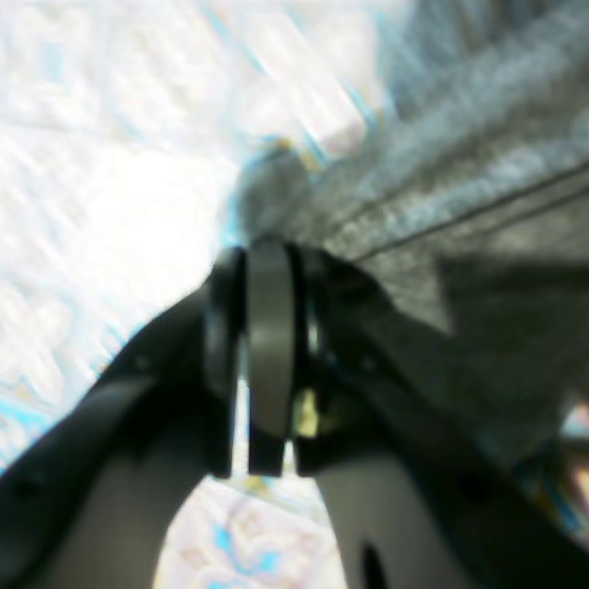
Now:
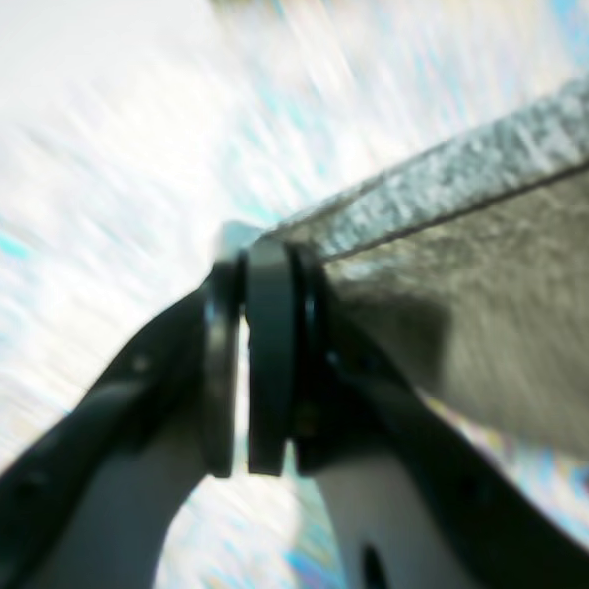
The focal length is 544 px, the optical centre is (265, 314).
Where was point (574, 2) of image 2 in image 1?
out of view
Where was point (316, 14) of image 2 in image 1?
out of view
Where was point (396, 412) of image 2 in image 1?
on the gripper
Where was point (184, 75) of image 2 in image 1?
out of view
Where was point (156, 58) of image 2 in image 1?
out of view
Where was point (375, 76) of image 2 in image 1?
out of view
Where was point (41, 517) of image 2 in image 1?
on the gripper
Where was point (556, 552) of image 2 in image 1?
on the gripper
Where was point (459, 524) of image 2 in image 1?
on the gripper
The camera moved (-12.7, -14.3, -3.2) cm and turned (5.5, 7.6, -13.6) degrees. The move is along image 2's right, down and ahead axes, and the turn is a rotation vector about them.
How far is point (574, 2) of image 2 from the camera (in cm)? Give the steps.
In image 1: out of view, so can't triangulate
Depth by eye ≈ 35.1 cm
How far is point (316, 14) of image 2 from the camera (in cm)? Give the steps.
In image 1: out of view, so can't triangulate
Depth by eye ≈ 40.1 cm
